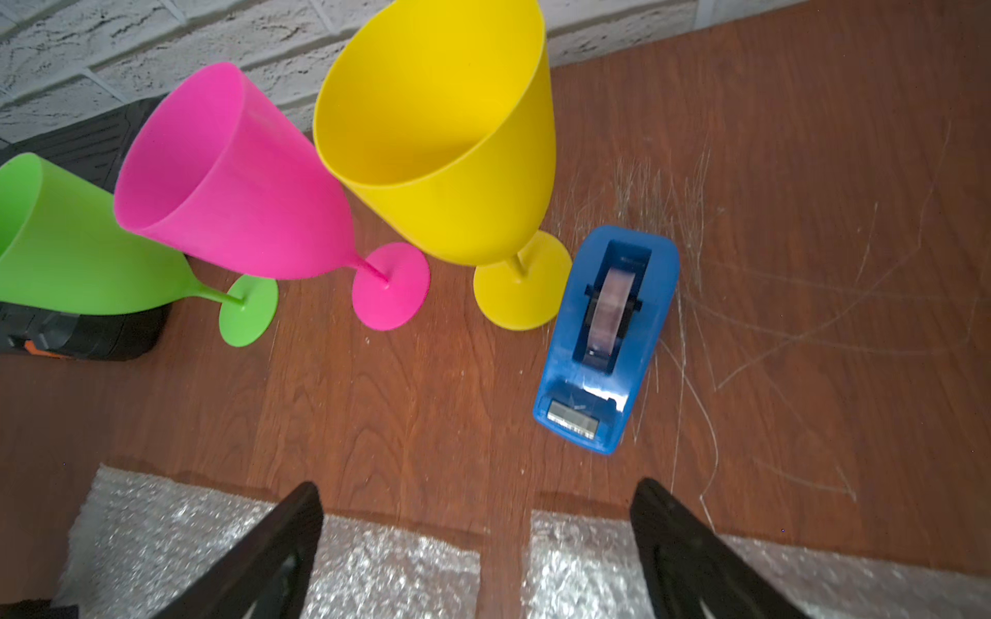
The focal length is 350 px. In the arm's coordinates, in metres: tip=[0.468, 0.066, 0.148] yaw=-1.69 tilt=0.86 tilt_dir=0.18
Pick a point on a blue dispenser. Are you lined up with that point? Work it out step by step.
Blue dispenser: at (606, 343)
Where the gripper would land if lowered straight down: (552, 467)
Gap right in the image ≈ 0.038 m
Gap up in the image ≈ 0.059 m
Image right, in the arm's axes = (cos(yaw), sin(yaw)) = (cos(-1.69), sin(-1.69)) = (-0.119, -0.993)
Image up, in the arm's axes = (-sin(yaw), cos(yaw)) = (0.993, -0.119)
Move = gap right × image right + gap up × image up = 0.038 × (-0.119, -0.993) + 0.059 × (0.993, -0.119) = (0.054, -0.045) m
Target = tip + move = (0.468, 0.066) + (0.054, -0.045) = (0.522, 0.021) m
Length of the move = √(0.054² + (-0.045)²) = 0.070 m
Lined up (within 0.02 m)? 0.070 ≥ 0.02, so no
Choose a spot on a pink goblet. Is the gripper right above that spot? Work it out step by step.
Pink goblet: at (237, 177)
Where the gripper would land if lowered straight down: (552, 467)
Gap right in the image ≈ -0.100 m
Gap up in the image ≈ 0.110 m
Image right, in the arm's axes = (cos(yaw), sin(yaw)) = (cos(-1.69), sin(-1.69)) = (-0.119, -0.993)
Image up, in the arm's axes = (-sin(yaw), cos(yaw)) = (0.993, -0.119)
Move = gap right × image right + gap up × image up = -0.100 × (-0.119, -0.993) + 0.110 × (0.993, -0.119) = (0.121, 0.086) m
Target = tip + move = (0.468, 0.066) + (0.121, 0.086) = (0.589, 0.152) m
Length of the move = √(0.121² + 0.086²) = 0.148 m
Lined up (within 0.02 m)? 0.148 ≥ 0.02, so no
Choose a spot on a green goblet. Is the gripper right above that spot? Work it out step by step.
Green goblet: at (70, 253)
Where the gripper would land if lowered straight down: (552, 467)
Gap right in the image ≈ -0.251 m
Gap up in the image ≈ 0.109 m
Image right, in the arm's axes = (cos(yaw), sin(yaw)) = (cos(-1.69), sin(-1.69)) = (-0.119, -0.993)
Image up, in the arm's axes = (-sin(yaw), cos(yaw)) = (0.993, -0.119)
Move = gap right × image right + gap up × image up = -0.251 × (-0.119, -0.993) + 0.109 × (0.993, -0.119) = (0.138, 0.236) m
Target = tip + move = (0.468, 0.066) + (0.138, 0.236) = (0.606, 0.302) m
Length of the move = √(0.138² + 0.236²) = 0.273 m
Lined up (within 0.02 m)? 0.273 ≥ 0.02, so no
